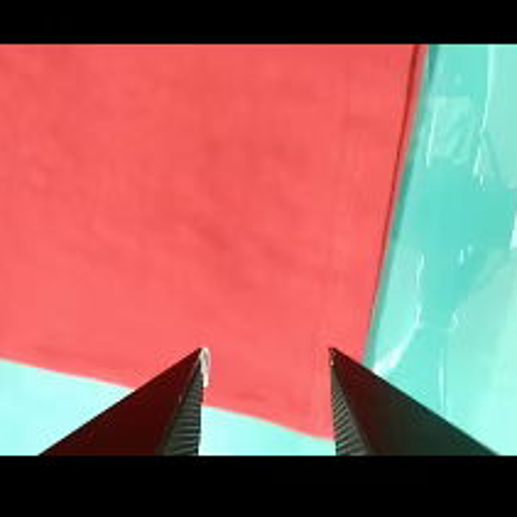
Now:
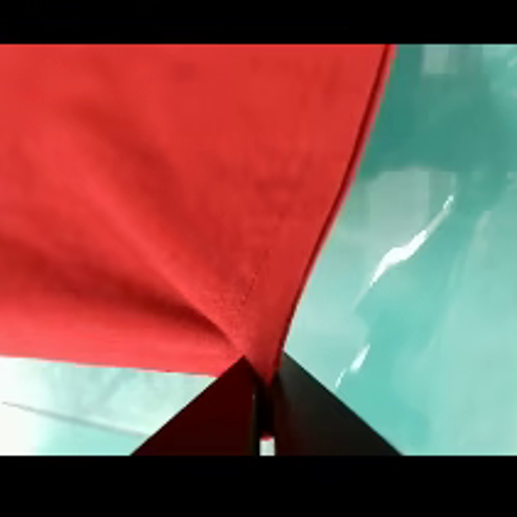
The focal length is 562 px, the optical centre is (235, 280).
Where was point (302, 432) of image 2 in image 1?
on the gripper
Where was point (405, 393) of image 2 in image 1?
out of view
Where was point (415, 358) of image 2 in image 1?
out of view
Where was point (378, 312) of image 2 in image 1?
out of view
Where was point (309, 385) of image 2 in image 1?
on the gripper
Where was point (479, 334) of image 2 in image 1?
out of view
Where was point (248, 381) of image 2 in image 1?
on the gripper
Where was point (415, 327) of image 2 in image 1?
out of view
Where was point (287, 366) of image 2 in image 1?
on the gripper
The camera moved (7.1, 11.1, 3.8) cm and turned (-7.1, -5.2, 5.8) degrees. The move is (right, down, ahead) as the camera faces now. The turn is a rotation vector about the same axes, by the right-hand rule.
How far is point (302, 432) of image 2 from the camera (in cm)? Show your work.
In image 1: it moves with the camera, so can't triangulate
Estimated depth ≈ 11.6 cm
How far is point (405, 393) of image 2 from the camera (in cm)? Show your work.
In image 1: out of view, so can't triangulate
Estimated depth ≈ 30.2 cm
